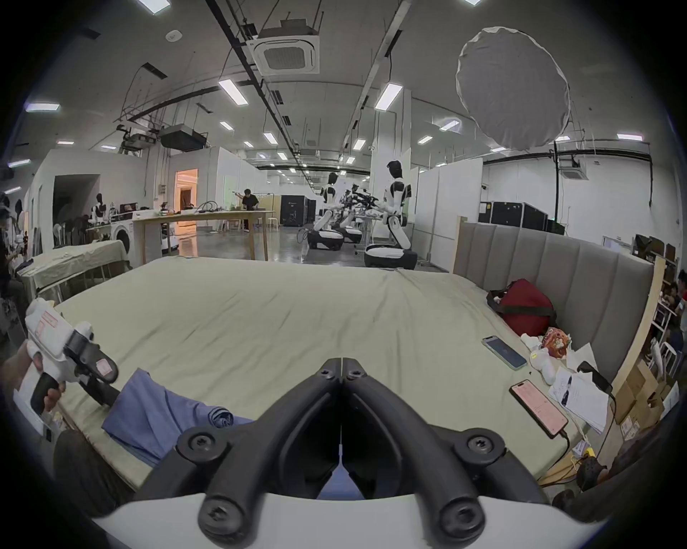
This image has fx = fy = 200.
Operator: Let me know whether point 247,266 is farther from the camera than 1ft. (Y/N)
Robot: Y
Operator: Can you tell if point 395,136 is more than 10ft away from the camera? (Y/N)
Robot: Y
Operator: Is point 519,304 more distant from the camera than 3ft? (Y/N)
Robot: N
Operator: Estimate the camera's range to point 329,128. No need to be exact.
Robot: ~23ft
